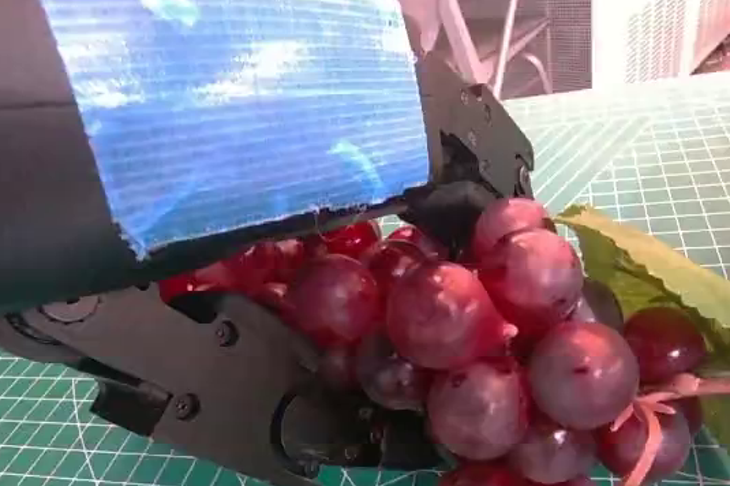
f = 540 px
Any idea how wide the grape seen at (495, 382) is (centimetres)?
=> 1.8 centimetres
What's the depth of the leaf seen at (700, 314) in this frame (centimetres)?
=> 10.0 centimetres
Compute the depth of the grape seen at (495, 382) in camera coordinates. Use centimetres.
=> 9.1 centimetres
